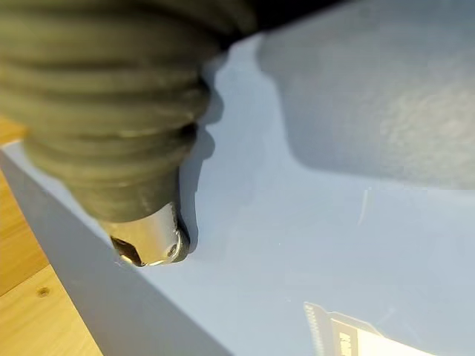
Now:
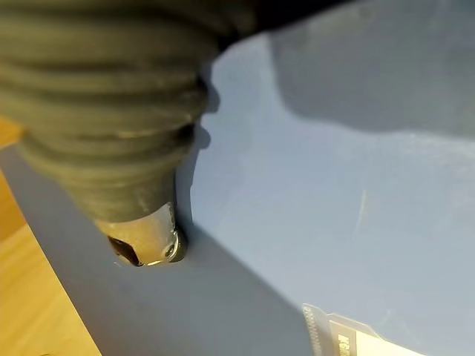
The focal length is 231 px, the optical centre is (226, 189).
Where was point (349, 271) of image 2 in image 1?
out of view
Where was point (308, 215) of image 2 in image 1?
[253, 334]
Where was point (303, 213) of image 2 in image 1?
[250, 332]
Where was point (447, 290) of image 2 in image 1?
out of view
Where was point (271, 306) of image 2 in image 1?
out of view
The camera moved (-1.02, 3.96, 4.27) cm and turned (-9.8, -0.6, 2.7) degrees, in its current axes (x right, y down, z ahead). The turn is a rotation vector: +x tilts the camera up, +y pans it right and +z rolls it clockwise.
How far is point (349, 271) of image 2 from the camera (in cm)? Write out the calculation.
Same point in image 1: out of view, so can't triangulate
Depth ~ 7.8 cm
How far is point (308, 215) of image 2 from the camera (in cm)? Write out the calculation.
Same point in image 1: (253, 334)
Lens distortion: small
With the camera's turn undone = (253, 334) rotated by (9.8, 0.6, -2.7) degrees = (258, 283)
Parallax in y = 283 - 215 = 68 px
Pixels from centre = 283 - 189 = 94 px
Depth = (focal length * move down - pixels from centre * move ahead) / parallax = (231 * 3.96 - 94 * 4.27) / 68 = (914.76 - 401.38) / 68 = 513.38 / 68 = 7.5 cm
